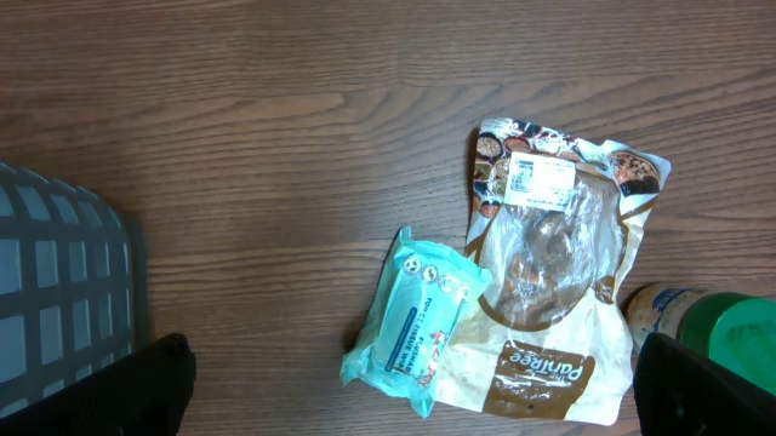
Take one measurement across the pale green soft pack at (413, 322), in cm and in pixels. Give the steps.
True size ≈ 11.6 cm
Opposite edges: (383, 390), (448, 247)
Size in pixels = √((448 − 383)² + (390 − 247)²) = 157 px
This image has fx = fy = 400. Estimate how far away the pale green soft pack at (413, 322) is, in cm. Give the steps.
Depth = focal length × true size / size in pixels = 400 × 11.6 / 157 = 29.6 cm
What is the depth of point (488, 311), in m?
0.300
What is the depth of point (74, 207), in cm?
22.3
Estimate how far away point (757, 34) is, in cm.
33.8
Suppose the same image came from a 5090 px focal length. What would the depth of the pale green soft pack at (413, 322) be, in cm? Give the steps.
Depth = focal length × true size / size in pixels = 5090 × 11.6 / 157 = 376.1 cm
